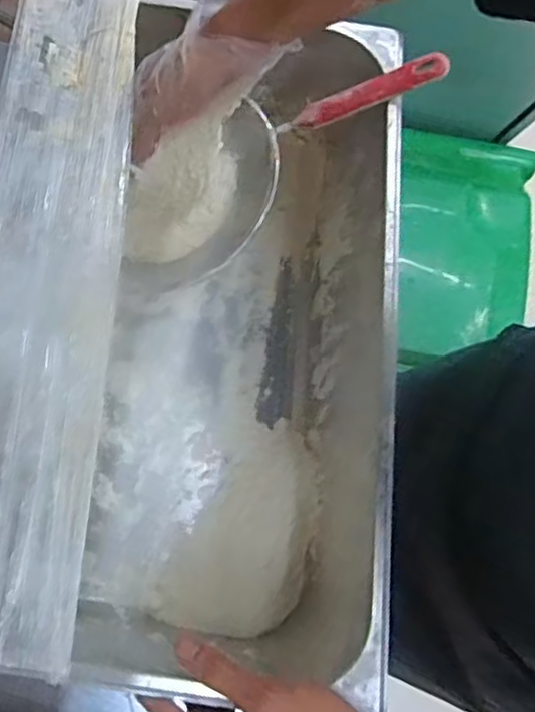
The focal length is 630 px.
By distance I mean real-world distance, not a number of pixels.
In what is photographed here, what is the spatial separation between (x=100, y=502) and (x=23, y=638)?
17.4 centimetres

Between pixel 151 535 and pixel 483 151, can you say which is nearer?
pixel 151 535

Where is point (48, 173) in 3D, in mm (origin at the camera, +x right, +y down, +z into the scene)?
(-169, -139, 448)

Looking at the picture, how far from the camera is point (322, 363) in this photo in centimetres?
59.1

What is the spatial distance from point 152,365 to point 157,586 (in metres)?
0.194

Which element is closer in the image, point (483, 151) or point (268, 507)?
point (268, 507)

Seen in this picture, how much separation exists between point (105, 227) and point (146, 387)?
0.184 metres

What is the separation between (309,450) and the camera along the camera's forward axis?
1.869 feet

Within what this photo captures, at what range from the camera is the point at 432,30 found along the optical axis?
3.007 ft

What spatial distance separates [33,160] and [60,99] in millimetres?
59

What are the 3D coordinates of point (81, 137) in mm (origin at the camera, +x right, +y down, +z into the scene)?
(-147, -170, 460)

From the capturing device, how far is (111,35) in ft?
1.606

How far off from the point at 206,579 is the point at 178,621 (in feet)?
0.137

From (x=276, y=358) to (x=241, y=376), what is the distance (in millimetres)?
39

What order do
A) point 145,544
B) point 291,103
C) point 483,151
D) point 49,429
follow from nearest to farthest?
point 49,429 → point 145,544 → point 291,103 → point 483,151

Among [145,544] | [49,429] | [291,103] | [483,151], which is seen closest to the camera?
[49,429]

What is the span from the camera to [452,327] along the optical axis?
1.007 m

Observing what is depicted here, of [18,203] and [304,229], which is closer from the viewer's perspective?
[18,203]

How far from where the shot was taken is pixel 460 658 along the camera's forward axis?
599mm

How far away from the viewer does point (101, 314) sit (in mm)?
432

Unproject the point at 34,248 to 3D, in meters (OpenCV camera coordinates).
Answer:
(-0.173, -0.079, 0.432)

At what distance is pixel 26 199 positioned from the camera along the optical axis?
440 mm

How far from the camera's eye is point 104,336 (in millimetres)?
431
